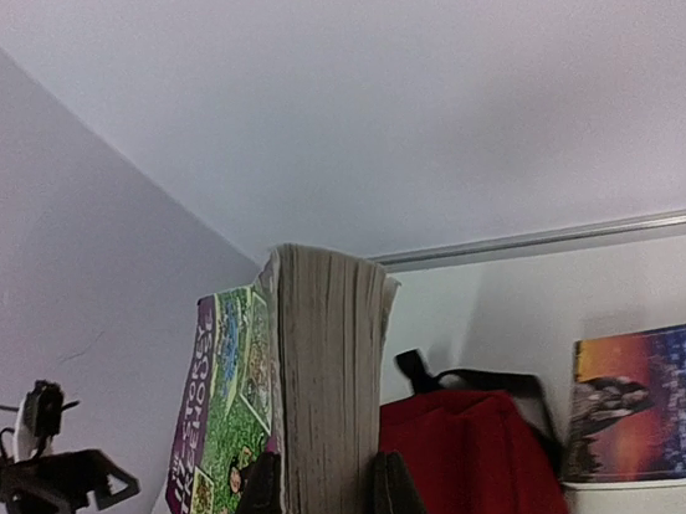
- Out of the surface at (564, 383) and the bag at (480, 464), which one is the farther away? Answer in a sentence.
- Between the surface at (564, 383) and the bag at (480, 464), the object deeper in the scene is the surface at (564, 383).
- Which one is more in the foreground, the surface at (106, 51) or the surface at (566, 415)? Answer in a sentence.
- Depth-wise, of the surface at (106, 51) and the surface at (566, 415), the nearer is the surface at (566, 415).
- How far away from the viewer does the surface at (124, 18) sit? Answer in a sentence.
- Along the camera's viewing axis, the surface at (124, 18) is 18.5 inches out.
